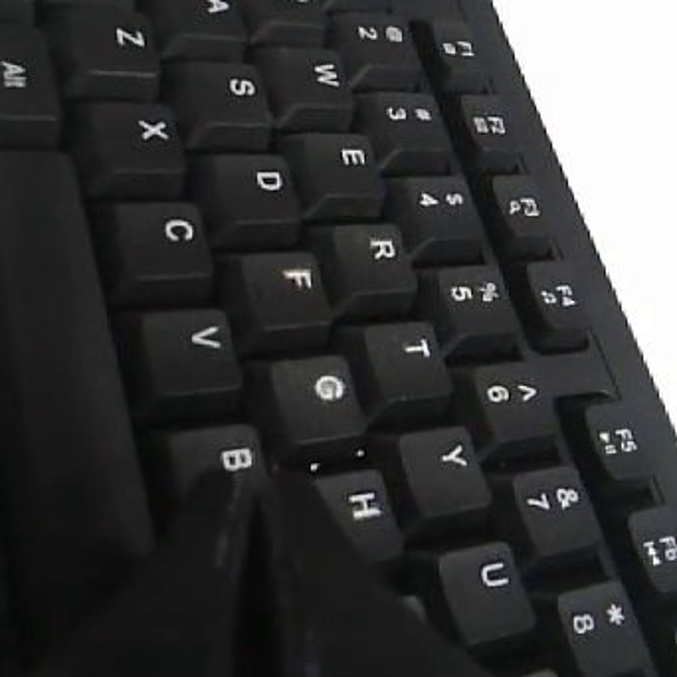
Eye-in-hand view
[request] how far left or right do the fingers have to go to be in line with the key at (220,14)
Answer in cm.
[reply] left by 0.4
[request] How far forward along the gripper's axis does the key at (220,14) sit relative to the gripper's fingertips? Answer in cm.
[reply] 8.5
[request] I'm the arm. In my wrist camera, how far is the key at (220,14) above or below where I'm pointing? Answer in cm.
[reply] up by 6.3
